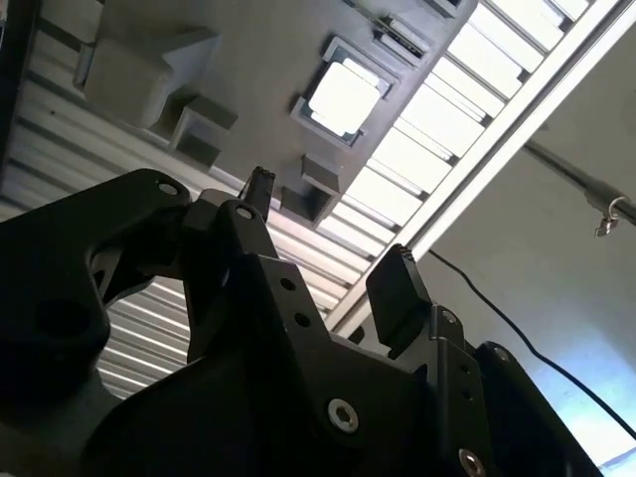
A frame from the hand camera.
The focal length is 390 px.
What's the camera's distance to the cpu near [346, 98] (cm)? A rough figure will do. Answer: 28 cm
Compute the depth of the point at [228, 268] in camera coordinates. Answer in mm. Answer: 94 mm
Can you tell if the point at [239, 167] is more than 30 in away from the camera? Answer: No
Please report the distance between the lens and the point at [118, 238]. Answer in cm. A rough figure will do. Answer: 8 cm
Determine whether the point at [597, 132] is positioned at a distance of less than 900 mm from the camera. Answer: No
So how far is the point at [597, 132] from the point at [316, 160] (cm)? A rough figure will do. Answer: 121 cm
